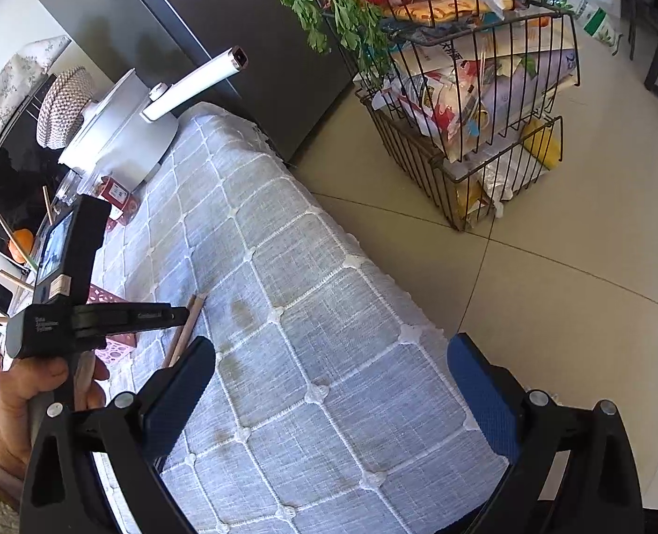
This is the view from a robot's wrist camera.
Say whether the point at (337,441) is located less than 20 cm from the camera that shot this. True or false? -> True.
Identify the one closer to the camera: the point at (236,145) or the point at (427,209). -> The point at (236,145).
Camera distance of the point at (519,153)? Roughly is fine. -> 40 cm.
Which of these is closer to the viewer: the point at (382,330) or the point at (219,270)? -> The point at (382,330).
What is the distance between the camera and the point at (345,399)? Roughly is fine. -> 17 cm.
